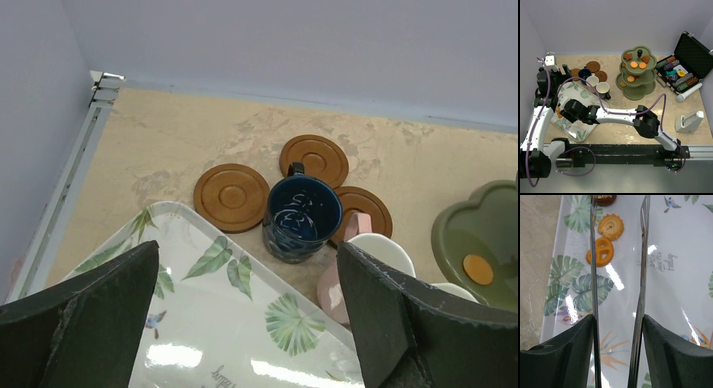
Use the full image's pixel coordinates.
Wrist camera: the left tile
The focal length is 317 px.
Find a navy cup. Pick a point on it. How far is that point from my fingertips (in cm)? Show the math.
Where the fingertips would meet: at (247, 248), depth: about 14.8 cm
Navy cup: at (301, 216), depth: about 43.0 cm
Ahead = object depth - fingertip depth = 43.0 - 14.8 = 28.2 cm
Right of the fingertips: about 5.9 cm
Down from the fingertips: about 0.3 cm
Distance = sqrt(ahead^2 + right^2 + down^2) = sqrt(28.2^2 + 5.9^2 + 0.3^2) = 28.8 cm
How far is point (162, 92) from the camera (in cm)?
54.5
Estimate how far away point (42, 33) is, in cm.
42.7
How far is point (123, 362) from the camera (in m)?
0.110
